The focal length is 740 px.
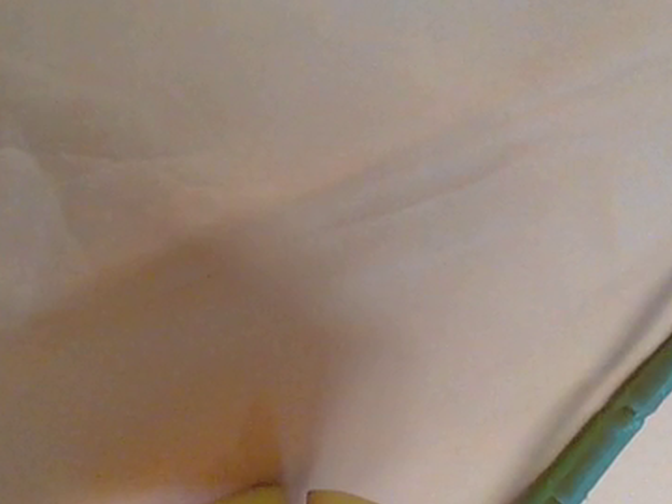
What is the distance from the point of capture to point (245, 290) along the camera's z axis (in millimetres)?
74

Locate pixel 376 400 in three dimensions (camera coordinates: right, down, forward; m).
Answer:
(0.005, 0.019, 0.094)

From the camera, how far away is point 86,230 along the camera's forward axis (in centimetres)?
6.2

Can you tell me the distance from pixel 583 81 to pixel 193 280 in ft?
0.143

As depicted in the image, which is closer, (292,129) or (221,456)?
(292,129)

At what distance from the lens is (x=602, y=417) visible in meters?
0.123

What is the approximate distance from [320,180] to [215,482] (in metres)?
0.043

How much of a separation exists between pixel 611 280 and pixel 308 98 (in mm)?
57

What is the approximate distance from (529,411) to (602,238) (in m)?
0.032

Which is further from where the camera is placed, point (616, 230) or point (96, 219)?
point (616, 230)

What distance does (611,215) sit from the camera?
92mm

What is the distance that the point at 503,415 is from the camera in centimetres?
10.9

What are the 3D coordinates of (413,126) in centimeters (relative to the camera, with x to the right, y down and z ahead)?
(0.7, -1.2, 6.9)

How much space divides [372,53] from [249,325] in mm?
31

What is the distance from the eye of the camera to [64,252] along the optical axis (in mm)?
63

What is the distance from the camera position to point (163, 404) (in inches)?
3.09

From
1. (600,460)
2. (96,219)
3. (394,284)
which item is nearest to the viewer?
(96,219)

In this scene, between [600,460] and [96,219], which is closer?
[96,219]

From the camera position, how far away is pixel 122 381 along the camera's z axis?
74mm

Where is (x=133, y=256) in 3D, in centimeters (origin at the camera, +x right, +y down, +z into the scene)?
(-1.8, 0.0, 6.6)

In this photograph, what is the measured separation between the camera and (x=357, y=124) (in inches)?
2.60

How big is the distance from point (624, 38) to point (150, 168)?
4.8 cm

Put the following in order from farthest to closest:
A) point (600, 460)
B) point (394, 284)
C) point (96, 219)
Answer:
1. point (600, 460)
2. point (394, 284)
3. point (96, 219)
